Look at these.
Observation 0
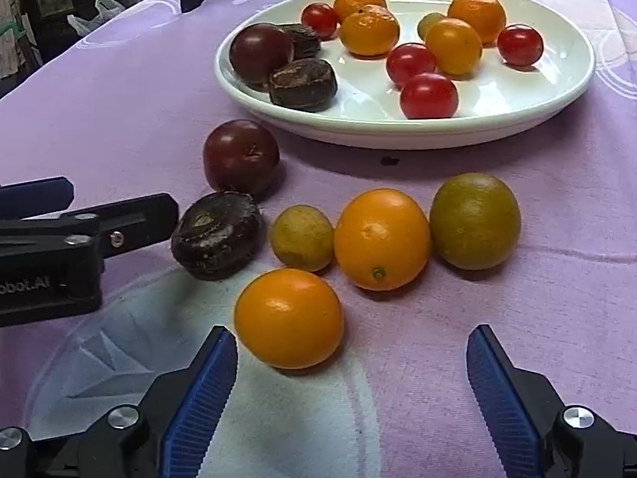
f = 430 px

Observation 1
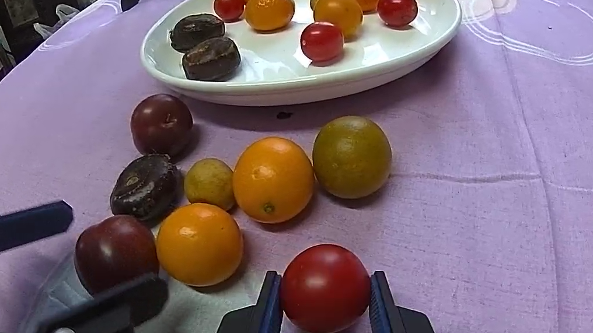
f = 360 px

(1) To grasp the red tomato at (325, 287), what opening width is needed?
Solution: about 29mm
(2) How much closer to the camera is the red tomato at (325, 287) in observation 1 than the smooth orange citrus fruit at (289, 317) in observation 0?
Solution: 26mm
